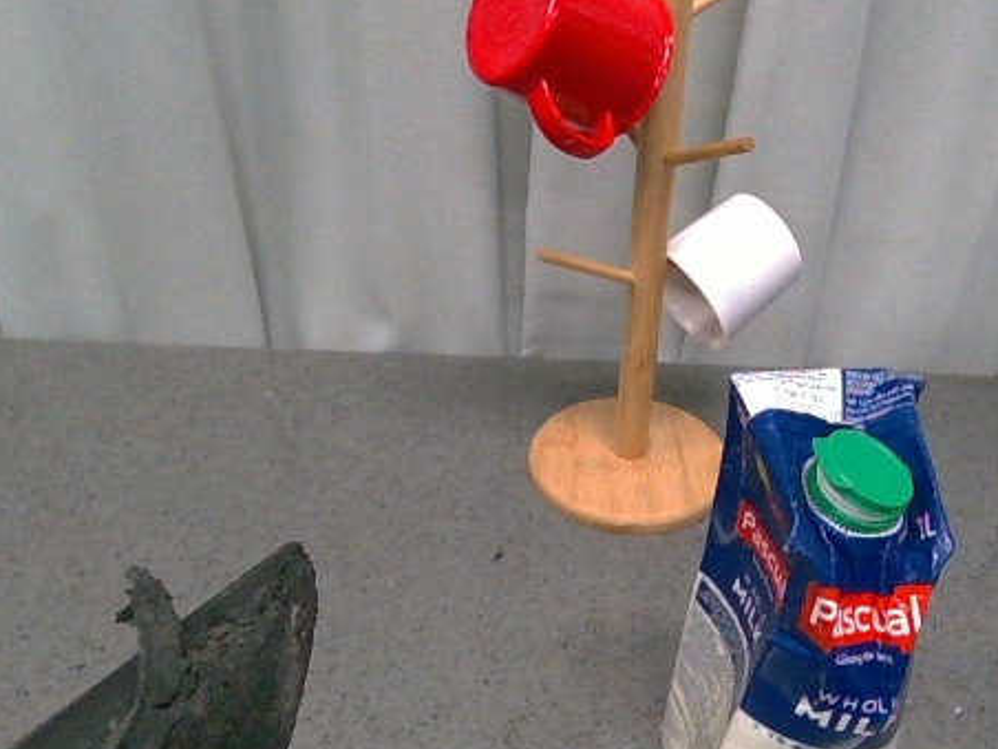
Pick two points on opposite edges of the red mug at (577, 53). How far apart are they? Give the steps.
Physical span ≈ 9.4 cm
Edges: (473, 2), (657, 93)
Span in the image = √((657 - 473)² + (93 - 2)²) = 205 px
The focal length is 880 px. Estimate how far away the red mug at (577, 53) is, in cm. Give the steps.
Depth = focal length · physical span / span in the image = 880 · 9.4 / 205 = 40.4 cm
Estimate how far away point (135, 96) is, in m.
0.58
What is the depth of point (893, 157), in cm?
62.0
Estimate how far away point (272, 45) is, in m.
0.58
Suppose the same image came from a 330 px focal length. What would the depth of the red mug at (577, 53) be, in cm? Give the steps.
Depth = focal length · physical span / span in the image = 330 · 9.4 / 205 = 15.1 cm
